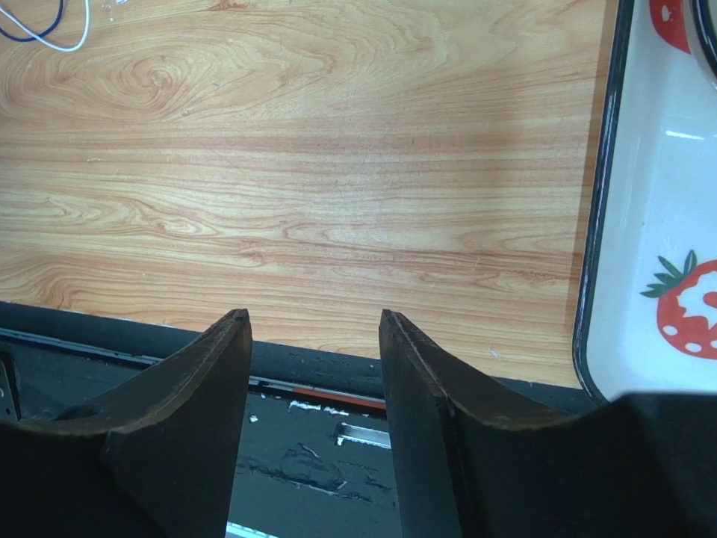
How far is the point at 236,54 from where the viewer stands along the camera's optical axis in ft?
0.861

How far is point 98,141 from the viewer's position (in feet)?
1.008

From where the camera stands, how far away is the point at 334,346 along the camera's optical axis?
297 millimetres

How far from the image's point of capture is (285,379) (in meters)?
0.327

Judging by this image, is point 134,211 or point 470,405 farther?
point 134,211

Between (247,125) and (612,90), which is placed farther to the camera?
(247,125)

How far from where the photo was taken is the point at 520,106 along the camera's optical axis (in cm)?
23.0

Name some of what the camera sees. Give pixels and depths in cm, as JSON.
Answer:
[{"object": "tray", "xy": [651, 202], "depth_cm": 22.1}]

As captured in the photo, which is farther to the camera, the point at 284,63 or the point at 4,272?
the point at 4,272

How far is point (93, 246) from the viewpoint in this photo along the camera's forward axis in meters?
0.336

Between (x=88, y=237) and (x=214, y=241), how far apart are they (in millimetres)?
110

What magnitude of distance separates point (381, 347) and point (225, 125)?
192 mm

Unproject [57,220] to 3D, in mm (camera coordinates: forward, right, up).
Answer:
(339, -225, 36)

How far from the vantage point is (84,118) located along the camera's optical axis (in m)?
0.306

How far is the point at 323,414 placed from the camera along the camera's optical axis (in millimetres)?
313

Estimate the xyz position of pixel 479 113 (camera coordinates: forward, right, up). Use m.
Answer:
(0.236, 0.057, 0.074)

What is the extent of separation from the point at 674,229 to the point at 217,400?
8.31 inches

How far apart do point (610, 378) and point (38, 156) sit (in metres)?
0.386
